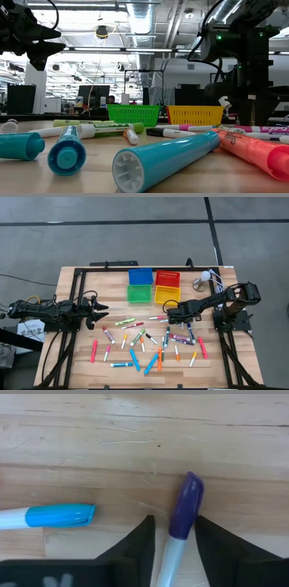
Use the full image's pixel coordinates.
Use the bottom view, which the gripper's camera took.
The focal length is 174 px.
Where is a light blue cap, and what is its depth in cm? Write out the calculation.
Location: (59, 515)
Opposite edges: (25, 515), (93, 515)
Span in the image = 93 - 25 = 68 px
True span: about 3.8 cm
Distance from the camera = focal length * true span / span in the image = 174 * 3.8 / 68 = 9.7 cm
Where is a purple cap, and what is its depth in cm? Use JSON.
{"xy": [187, 504], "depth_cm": 9.8}
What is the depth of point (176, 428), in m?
0.09
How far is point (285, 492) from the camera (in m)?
0.10
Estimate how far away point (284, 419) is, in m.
0.09
